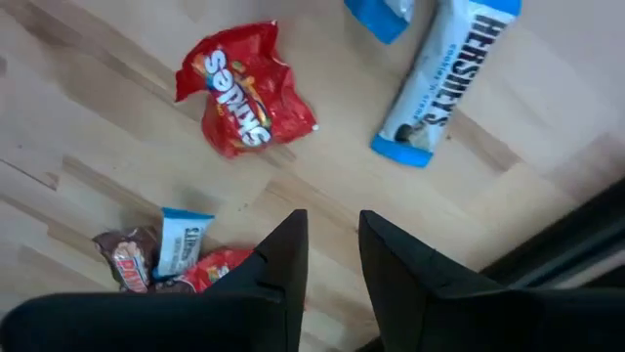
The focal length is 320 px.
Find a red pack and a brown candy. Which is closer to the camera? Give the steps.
Red pack: at (257, 113), depth ~ 16.5 cm
Brown candy: at (127, 245), depth ~ 23.0 cm
Compare the depths: 16.5 < 23.0
Closer to the camera: red pack
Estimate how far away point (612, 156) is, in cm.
16.4
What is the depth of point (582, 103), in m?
0.15
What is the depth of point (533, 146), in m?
0.17
